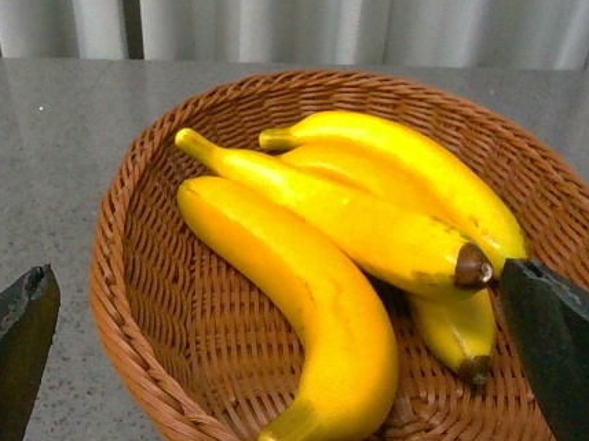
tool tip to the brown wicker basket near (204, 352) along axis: 10.8 cm
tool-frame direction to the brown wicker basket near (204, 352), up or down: Down
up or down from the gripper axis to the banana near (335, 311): Down
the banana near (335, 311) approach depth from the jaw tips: 9.6 cm
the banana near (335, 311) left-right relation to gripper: Right
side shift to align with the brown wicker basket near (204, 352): Left 1.5 cm
